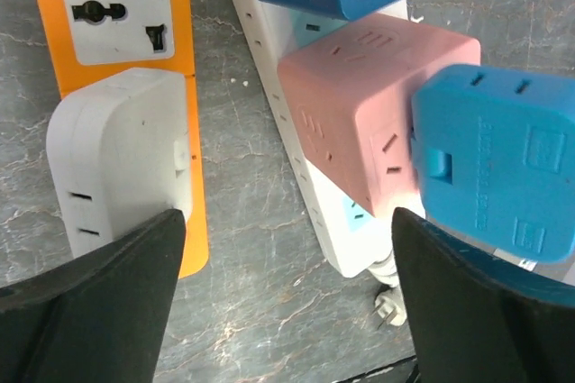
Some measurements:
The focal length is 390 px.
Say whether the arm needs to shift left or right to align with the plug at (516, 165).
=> Right, that's it.
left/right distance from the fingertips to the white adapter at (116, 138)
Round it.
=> 0.05 m left, more or less.
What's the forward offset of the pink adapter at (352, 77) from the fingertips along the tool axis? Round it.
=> I'd say 0.03 m.
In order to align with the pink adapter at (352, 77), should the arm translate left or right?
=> The answer is right.
